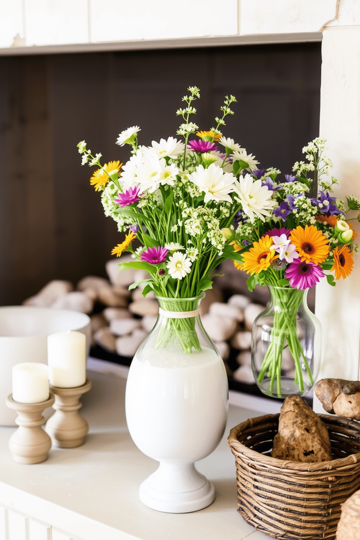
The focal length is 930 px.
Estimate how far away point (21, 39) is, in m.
1.604
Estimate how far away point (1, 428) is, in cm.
152.3
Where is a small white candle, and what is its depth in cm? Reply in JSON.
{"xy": [67, 359], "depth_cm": 143.7}
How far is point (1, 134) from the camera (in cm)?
186.6
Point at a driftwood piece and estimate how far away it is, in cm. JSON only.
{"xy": [301, 434], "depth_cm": 122.3}
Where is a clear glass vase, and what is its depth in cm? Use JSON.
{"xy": [177, 406], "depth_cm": 124.9}
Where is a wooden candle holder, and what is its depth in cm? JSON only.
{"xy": [67, 417], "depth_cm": 145.9}
